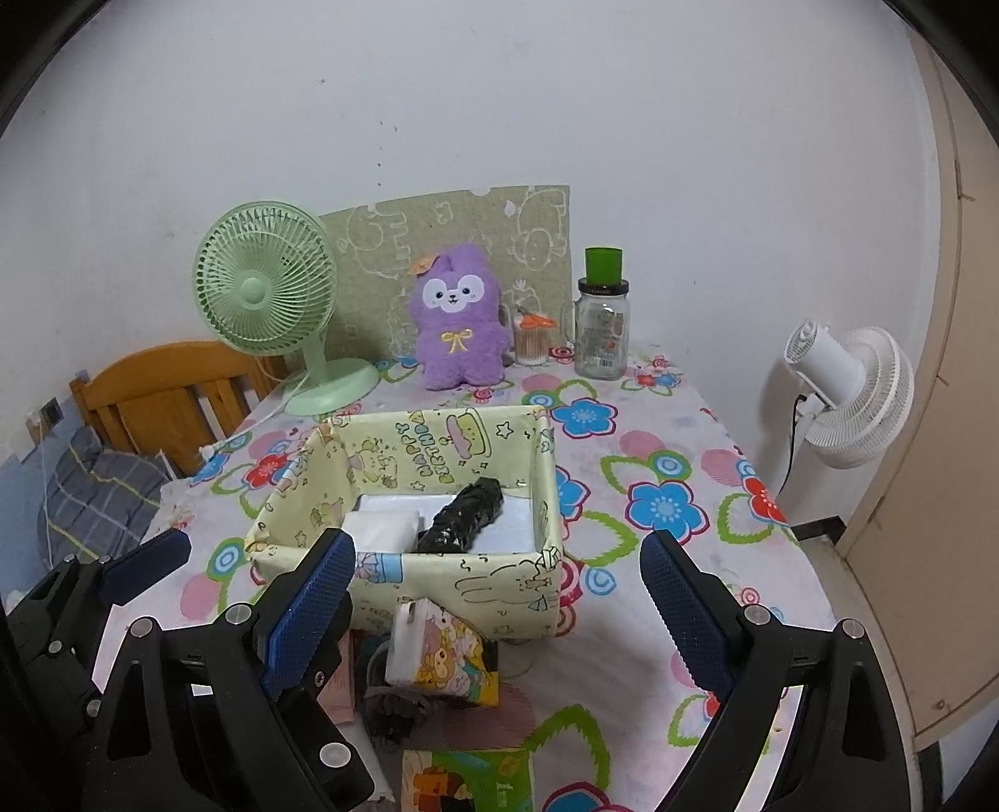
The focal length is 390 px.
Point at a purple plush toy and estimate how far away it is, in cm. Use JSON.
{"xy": [462, 342], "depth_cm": 53.0}
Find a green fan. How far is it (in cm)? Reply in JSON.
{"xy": [265, 269], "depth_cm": 38.0}
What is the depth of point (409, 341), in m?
0.670
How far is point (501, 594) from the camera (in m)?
0.199
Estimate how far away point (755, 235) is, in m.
0.524
